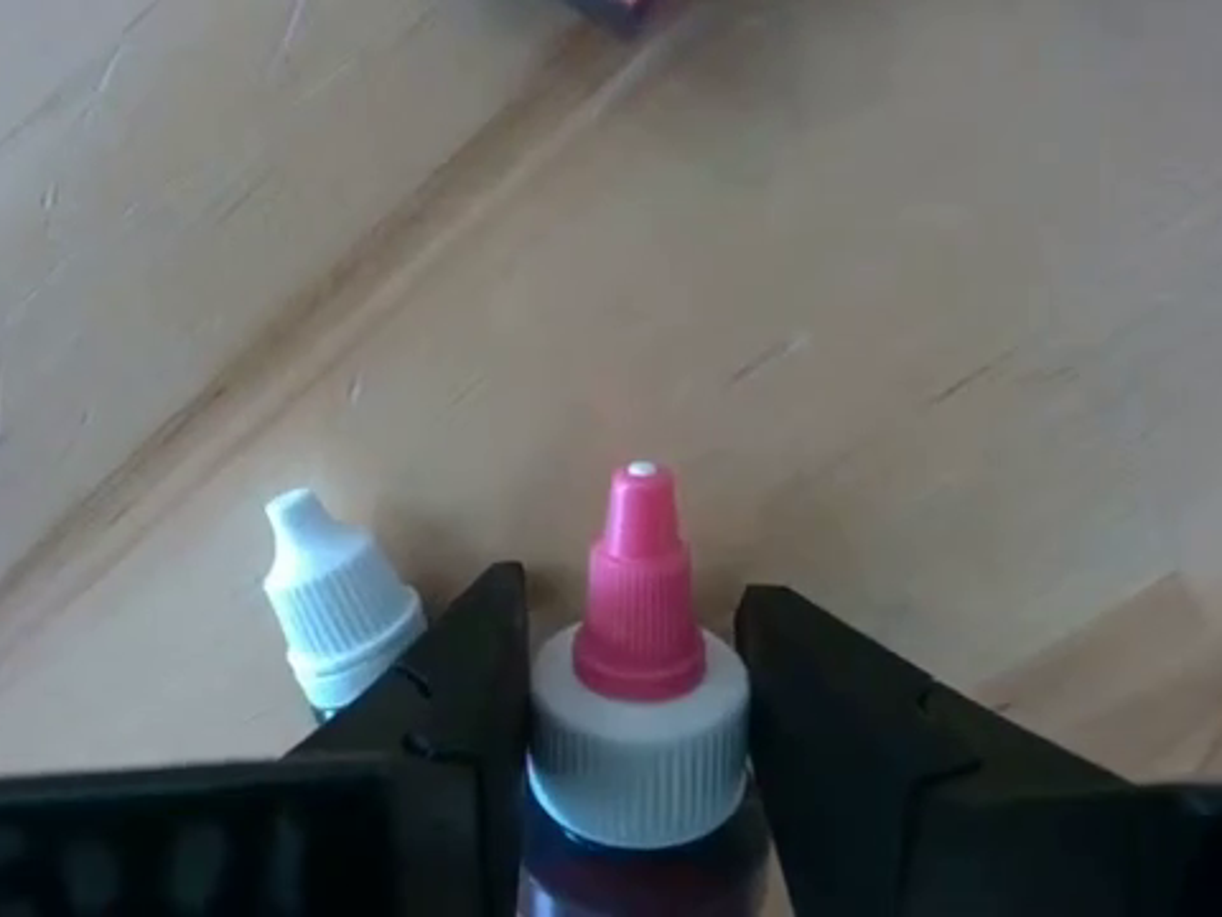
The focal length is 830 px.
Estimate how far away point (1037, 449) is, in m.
0.113
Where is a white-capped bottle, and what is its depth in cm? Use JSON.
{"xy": [344, 599], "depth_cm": 10.1}
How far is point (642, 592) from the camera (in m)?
0.089
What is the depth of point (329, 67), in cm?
9.6
